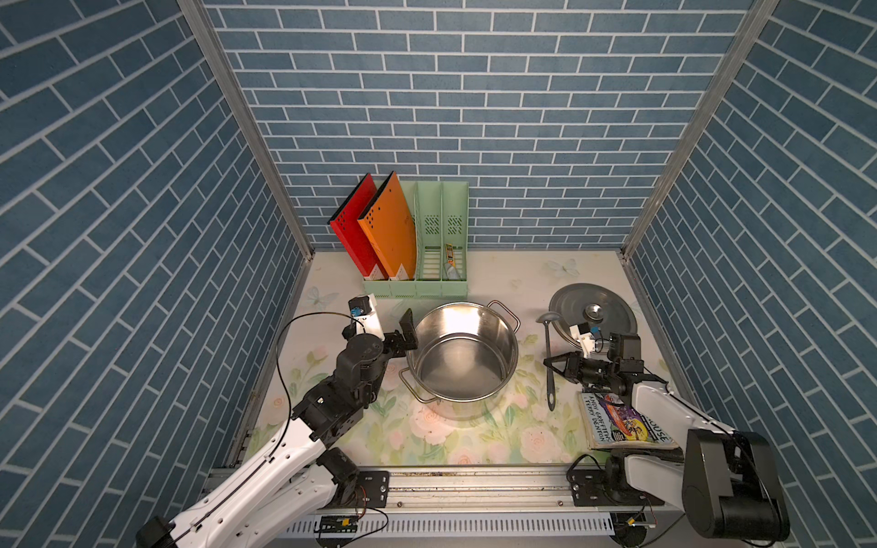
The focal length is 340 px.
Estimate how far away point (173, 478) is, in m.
0.665
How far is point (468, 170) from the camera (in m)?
1.017
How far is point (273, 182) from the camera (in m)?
1.016
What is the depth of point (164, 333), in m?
0.642
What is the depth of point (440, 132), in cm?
92.6
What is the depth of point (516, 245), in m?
1.262
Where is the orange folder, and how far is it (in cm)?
(388, 223), 90.9 cm
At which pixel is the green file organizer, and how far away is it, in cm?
(441, 211), 110.6 cm
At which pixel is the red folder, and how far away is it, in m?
(345, 220), 0.906 m
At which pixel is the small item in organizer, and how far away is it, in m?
(452, 271), 1.147 m
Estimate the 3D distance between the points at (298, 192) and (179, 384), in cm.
63.2
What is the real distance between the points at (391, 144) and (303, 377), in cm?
69.3
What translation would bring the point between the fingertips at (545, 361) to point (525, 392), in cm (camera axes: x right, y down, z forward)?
-4.3, 9.2, 3.9
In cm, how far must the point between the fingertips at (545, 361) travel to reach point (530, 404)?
12.3
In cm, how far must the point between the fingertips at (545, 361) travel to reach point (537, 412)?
13.5
